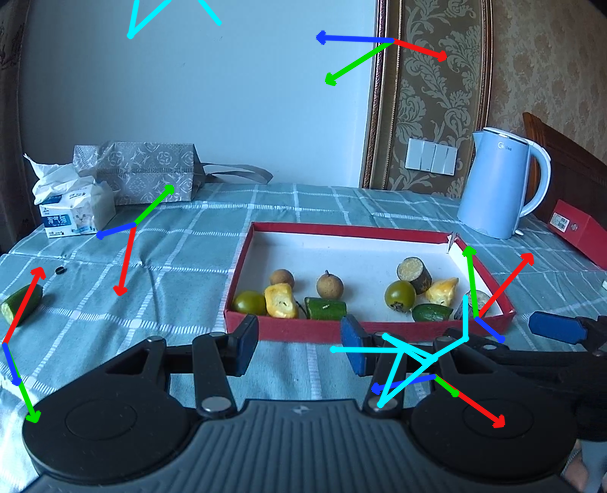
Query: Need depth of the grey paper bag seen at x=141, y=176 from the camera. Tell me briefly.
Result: Looks like 49.2 cm.
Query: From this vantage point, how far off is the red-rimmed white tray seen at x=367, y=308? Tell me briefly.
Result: Its depth is about 29.8 cm.
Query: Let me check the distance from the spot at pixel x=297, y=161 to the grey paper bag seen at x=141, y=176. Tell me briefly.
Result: approx 42.3 cm
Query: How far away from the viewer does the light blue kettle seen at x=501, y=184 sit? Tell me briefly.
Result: Estimated at 47.7 cm.
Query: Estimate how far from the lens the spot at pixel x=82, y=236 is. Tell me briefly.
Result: Its depth is about 39.1 cm.
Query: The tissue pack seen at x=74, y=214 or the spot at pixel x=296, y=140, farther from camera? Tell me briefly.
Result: Probably the spot at pixel x=296, y=140.
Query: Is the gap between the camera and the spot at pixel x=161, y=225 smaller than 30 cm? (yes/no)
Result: No
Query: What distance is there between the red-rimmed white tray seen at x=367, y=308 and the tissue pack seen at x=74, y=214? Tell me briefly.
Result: Estimated: 48.0 cm.
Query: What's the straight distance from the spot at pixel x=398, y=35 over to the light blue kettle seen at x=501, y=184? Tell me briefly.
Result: That's roughly 47.3 cm.
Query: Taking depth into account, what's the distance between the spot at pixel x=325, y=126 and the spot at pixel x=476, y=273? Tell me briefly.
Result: 55.8 cm or so.
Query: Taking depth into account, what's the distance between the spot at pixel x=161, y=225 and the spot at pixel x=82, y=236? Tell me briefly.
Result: It comes to 15.6 cm.
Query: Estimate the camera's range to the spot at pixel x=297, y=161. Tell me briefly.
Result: It's roughly 76.2 cm from the lens.
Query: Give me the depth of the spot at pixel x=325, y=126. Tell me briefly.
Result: About 71.6 cm from the camera.
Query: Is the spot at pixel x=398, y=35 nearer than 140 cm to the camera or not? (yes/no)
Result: Yes
